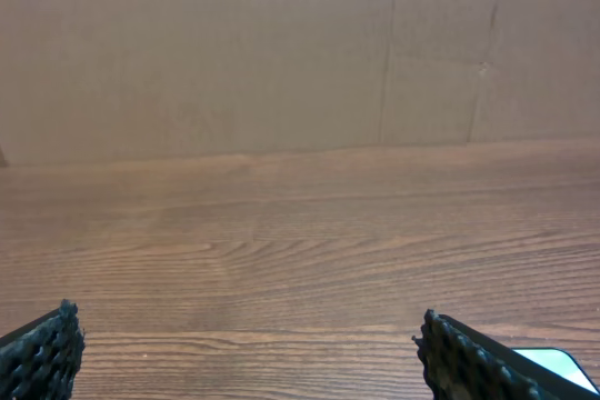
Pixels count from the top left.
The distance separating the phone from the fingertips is eight inches.
